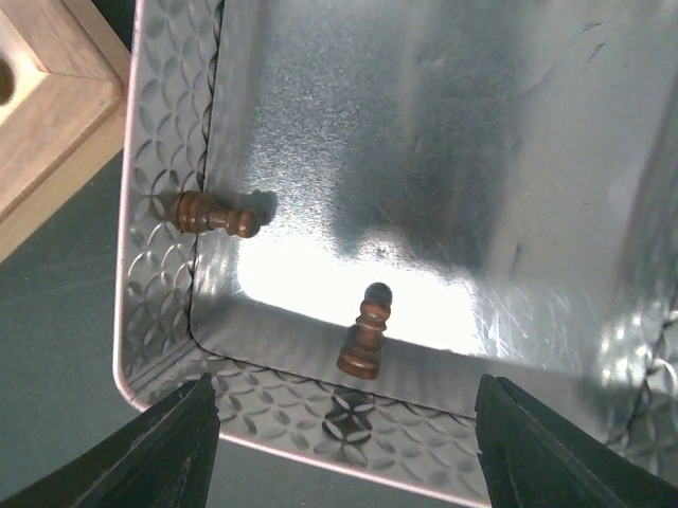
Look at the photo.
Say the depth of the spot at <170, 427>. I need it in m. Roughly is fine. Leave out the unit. 0.07
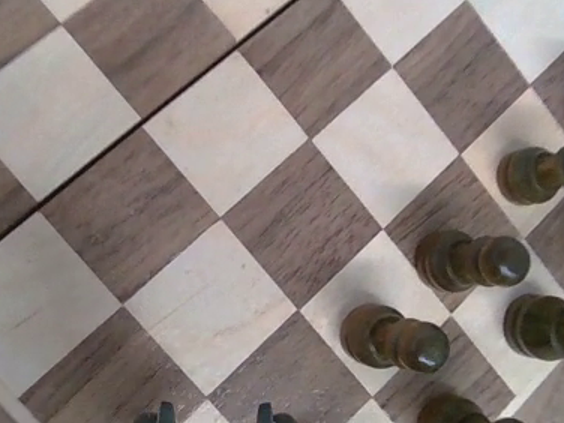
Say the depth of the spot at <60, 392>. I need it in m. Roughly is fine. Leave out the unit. 0.12
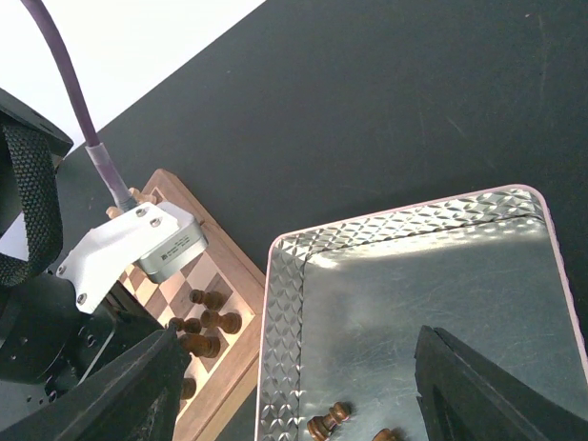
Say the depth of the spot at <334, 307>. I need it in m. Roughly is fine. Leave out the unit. 0.27
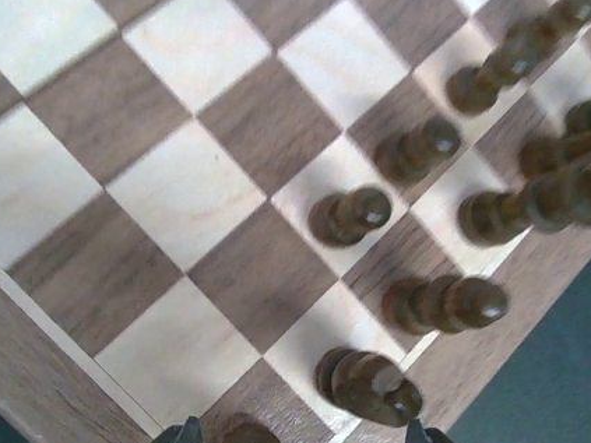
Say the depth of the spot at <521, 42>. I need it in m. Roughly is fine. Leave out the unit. 0.15
